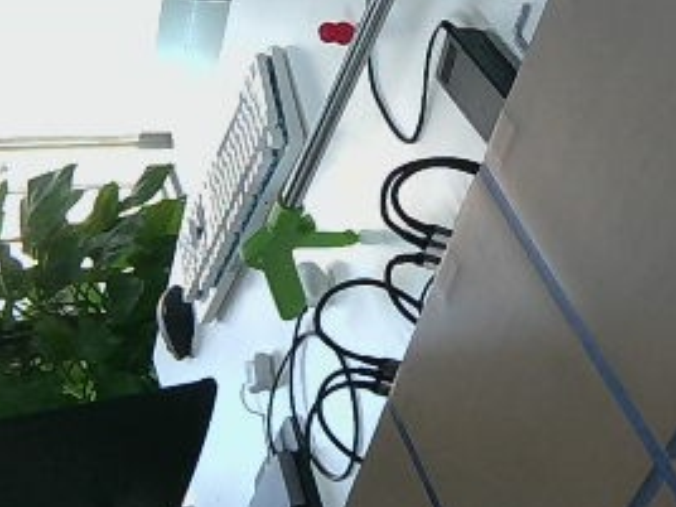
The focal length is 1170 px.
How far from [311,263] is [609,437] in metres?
0.587

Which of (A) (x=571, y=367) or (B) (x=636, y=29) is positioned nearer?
(B) (x=636, y=29)

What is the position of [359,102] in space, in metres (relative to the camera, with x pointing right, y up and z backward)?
(0.020, 0.144, -1.112)

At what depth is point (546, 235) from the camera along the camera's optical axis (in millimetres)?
699

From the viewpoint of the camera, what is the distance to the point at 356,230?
1135mm

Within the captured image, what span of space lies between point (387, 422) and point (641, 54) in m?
0.423

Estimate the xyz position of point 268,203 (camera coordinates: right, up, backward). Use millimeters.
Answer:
(-78, 57, -1335)

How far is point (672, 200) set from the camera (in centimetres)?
58.9

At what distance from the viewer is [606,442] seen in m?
0.662

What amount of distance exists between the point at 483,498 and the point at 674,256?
0.275 m

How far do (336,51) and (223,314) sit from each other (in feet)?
1.664

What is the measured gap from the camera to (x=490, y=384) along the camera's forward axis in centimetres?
77.8

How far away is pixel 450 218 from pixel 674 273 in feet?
1.111

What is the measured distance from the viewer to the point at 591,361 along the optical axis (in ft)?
2.196

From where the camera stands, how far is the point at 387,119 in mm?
1047

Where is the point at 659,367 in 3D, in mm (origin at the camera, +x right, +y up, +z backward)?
(169, -60, -612)

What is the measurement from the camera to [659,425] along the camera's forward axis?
61.7 cm

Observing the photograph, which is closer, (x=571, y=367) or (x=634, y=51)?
(x=634, y=51)

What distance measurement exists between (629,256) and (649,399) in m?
0.077

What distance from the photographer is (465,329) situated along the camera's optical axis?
0.801m
